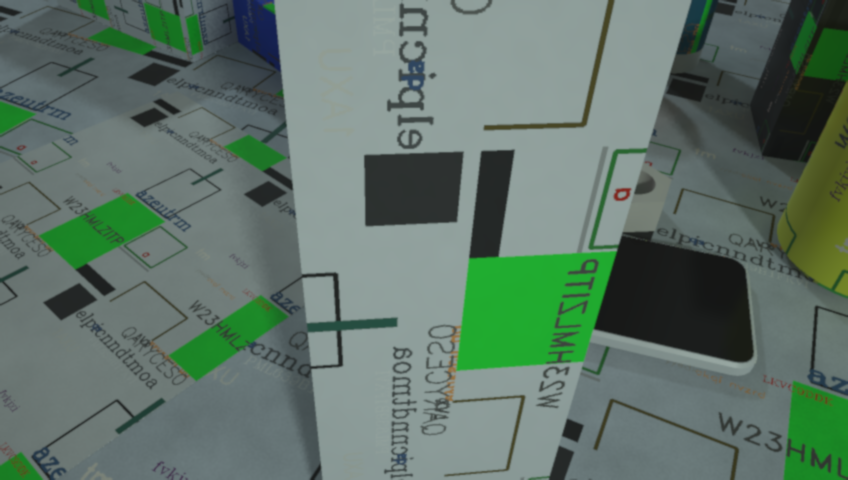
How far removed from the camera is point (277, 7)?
11.4 cm

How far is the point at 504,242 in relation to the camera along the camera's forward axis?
0.154 metres

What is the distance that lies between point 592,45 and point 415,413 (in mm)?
111

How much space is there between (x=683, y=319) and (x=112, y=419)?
248mm

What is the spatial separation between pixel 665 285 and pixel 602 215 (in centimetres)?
20.3

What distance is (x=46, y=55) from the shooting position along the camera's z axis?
50.3 centimetres

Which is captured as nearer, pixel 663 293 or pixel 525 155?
pixel 525 155

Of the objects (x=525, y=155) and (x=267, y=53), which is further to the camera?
(x=267, y=53)

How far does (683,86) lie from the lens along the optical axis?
0.507m

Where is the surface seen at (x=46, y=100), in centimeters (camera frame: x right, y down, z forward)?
(-24.6, -9.1, 45.7)

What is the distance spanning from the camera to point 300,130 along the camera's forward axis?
0.423ft

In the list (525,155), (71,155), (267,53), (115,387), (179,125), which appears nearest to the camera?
(525,155)

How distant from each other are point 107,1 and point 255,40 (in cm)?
12.1

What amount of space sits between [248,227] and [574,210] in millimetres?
252

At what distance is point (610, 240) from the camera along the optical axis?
6.20 inches

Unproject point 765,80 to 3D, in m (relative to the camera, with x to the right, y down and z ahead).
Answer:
(0.225, -0.105, 0.463)

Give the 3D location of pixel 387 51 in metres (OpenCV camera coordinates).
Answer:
(-0.006, -0.032, 0.121)

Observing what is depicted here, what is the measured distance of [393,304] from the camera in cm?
16.2

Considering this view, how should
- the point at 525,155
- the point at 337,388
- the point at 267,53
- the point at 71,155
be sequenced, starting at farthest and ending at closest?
1. the point at 267,53
2. the point at 71,155
3. the point at 337,388
4. the point at 525,155

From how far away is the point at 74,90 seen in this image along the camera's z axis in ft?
1.534

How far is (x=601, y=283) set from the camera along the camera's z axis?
0.166m

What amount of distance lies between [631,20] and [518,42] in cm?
2.0

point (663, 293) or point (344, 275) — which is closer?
point (344, 275)
